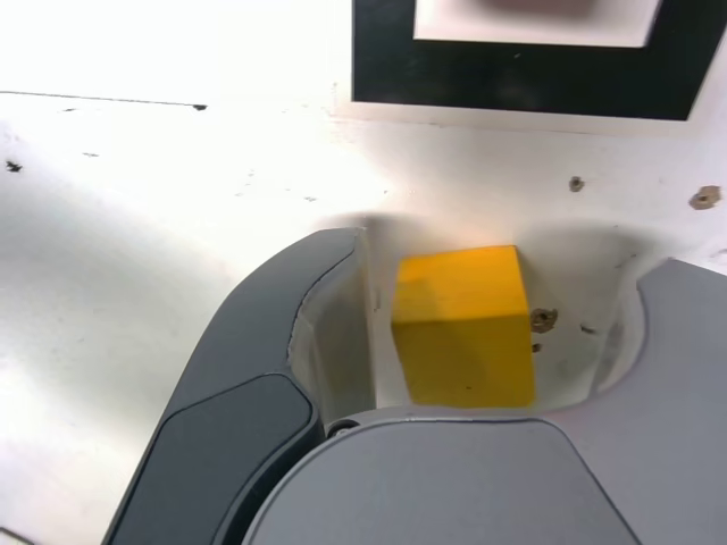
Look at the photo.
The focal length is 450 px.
Would the spot at pixel (235, 240) be farther from the viewpoint than the yellow cube at (467, 326)?
Yes

Tell me by how much the spot at pixel (66, 527) is farther from the camera than the spot at pixel (567, 232). (Unit: cm) Reply in plain English.
From the viewpoint, the spot at pixel (66, 527) is farther than the spot at pixel (567, 232) by approximately 22.3 cm.

depth of the spot at pixel (270, 130)
(Unit: cm) Reply in plain English.
The spot at pixel (270, 130) has a depth from the camera of 14.9 cm.

